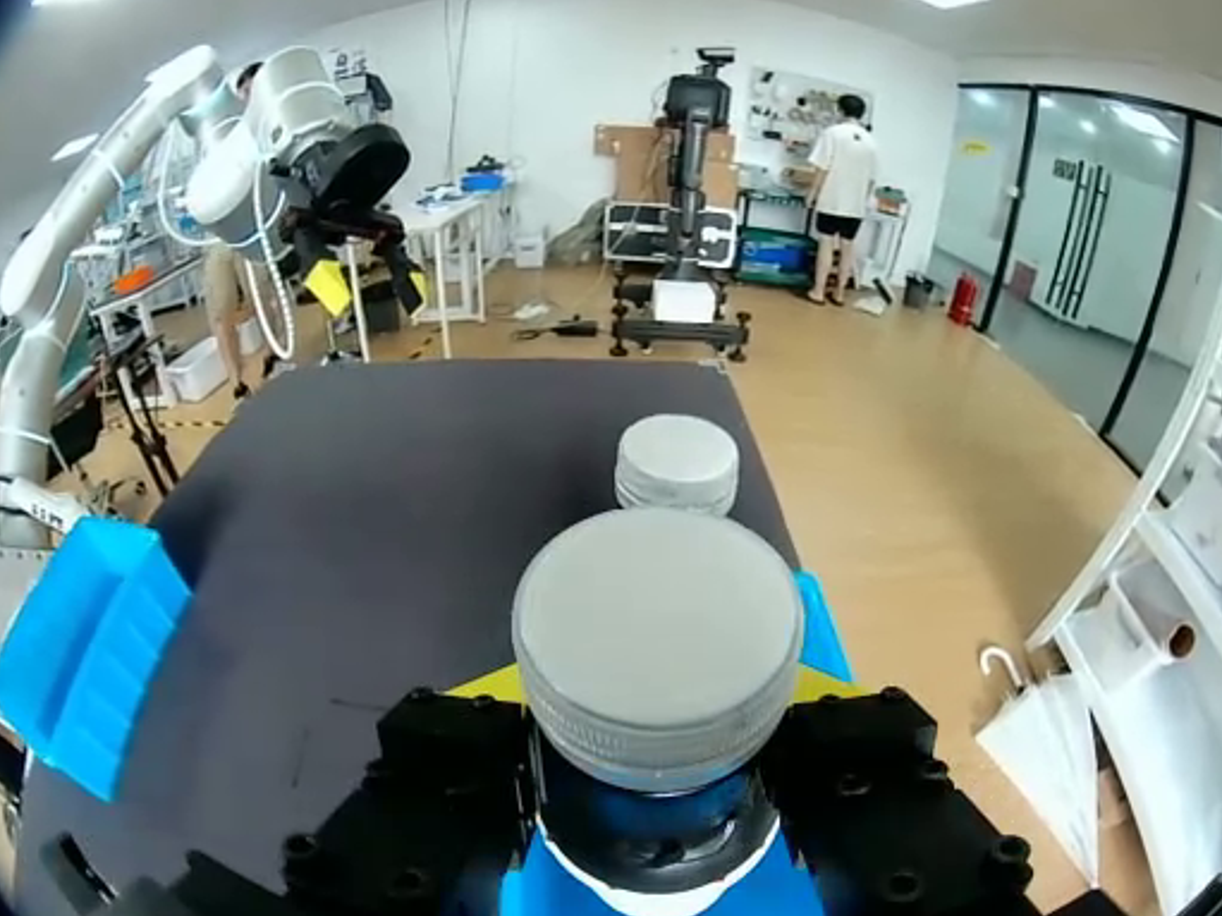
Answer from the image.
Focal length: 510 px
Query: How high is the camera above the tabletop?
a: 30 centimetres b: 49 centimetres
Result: a
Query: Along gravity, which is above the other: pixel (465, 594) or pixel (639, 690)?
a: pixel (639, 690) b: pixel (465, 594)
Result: a
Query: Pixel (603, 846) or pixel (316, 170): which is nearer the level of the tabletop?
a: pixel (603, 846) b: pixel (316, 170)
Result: a
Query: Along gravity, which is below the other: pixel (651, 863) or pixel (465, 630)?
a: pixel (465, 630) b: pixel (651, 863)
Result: a
